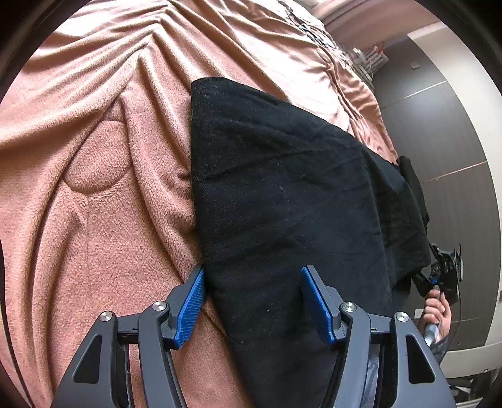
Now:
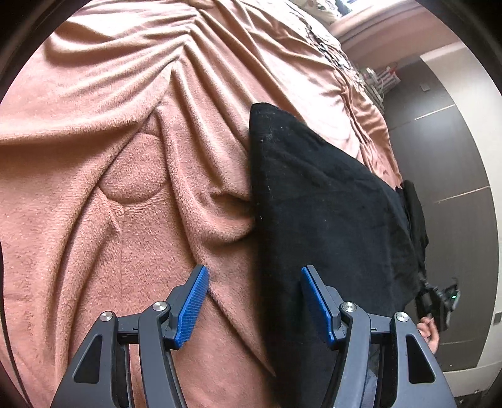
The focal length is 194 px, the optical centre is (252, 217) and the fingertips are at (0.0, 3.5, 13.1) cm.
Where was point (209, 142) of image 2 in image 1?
[175, 121]
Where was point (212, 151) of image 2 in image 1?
[178, 130]
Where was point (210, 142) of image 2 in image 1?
[176, 121]
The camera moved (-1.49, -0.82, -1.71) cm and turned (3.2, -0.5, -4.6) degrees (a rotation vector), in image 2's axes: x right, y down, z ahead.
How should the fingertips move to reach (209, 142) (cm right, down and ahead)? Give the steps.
Match in image 1: (175, 121)
Lens distortion: too large to triangulate
Depth: about 13.6 cm
Right of the camera: about -3.2 cm
Down from the camera: about -5.6 cm
From the fingertips = (right, down, depth) - fingertips = (-3.2, -5.6, 13.6) - (0.0, 3.5, 13.1) = (-3.2, -9.1, 0.5) cm
If I closed now, would that point be between the fingertips? no
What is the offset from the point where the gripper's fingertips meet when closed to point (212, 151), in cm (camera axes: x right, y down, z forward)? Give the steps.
Match in image 1: (178, 130)
Lens distortion: too large to triangulate
Depth: about 13.7 cm
Right of the camera: about -3.0 cm
Down from the camera: about -4.9 cm
From the fingertips = (right, down, depth) - fingertips = (-3.0, -4.9, 13.7) - (0.0, 3.5, 13.1) = (-3.0, -8.4, 0.6) cm
If I closed now, would that point be between the fingertips? no
